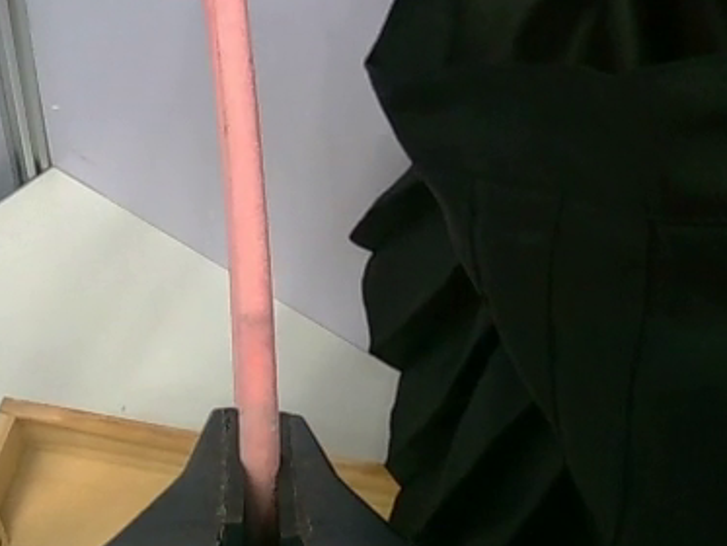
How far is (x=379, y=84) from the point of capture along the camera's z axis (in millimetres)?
302

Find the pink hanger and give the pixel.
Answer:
[230, 145]

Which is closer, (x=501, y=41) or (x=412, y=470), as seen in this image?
(x=501, y=41)

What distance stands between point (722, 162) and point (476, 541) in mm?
211

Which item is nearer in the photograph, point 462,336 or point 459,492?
point 459,492

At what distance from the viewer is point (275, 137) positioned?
62.3 cm

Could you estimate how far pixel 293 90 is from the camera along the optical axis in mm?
585

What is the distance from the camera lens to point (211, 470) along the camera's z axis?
10.7cm

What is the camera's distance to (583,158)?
20.7 cm

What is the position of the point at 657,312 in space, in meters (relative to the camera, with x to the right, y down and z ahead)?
(0.069, 0.010, 0.191)

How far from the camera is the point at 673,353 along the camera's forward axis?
18.6 cm

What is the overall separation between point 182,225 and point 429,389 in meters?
0.401

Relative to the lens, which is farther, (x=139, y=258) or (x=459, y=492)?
(x=139, y=258)

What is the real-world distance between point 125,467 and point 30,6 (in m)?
0.425

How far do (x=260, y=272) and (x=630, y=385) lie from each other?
0.122 m

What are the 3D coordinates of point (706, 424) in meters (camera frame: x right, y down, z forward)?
(0.075, 0.033, 0.175)

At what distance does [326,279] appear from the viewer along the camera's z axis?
2.273ft

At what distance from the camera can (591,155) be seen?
203mm
